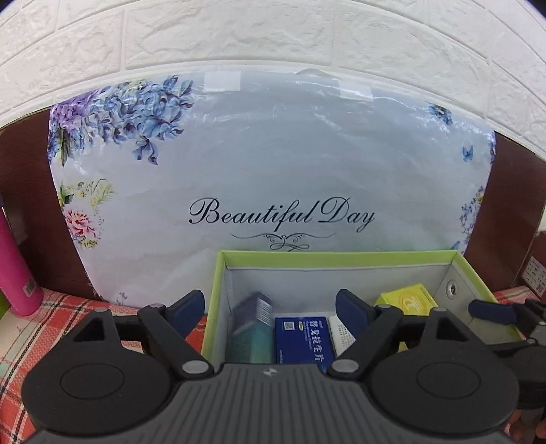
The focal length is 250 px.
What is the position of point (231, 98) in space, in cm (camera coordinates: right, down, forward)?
(-3.0, -10.4, 17.8)

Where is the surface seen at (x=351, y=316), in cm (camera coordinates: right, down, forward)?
(4.1, 4.3, 11.7)

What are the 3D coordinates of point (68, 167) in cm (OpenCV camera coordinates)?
(-20.3, -6.4, 19.1)

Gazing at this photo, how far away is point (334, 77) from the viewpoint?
0.598ft

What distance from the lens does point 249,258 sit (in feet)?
0.800

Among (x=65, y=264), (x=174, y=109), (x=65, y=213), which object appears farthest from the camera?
(x=65, y=264)

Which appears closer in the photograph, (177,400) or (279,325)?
(177,400)

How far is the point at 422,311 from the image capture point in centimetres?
21.8

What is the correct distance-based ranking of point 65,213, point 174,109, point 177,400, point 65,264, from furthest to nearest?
point 65,264, point 65,213, point 174,109, point 177,400

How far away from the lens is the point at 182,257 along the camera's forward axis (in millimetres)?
250

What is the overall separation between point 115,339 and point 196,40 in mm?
228

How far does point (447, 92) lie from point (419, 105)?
6.2 cm

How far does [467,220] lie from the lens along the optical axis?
237mm

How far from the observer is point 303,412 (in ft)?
0.145

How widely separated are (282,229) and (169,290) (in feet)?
0.503

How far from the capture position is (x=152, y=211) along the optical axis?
222 millimetres

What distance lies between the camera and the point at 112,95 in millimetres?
170

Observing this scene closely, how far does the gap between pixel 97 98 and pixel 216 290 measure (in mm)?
207

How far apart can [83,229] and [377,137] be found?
31.2cm

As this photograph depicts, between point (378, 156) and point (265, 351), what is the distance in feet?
0.656

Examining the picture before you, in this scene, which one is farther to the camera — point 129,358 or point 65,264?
point 65,264

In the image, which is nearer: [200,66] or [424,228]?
[200,66]

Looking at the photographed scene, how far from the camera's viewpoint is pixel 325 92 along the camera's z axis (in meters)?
0.178
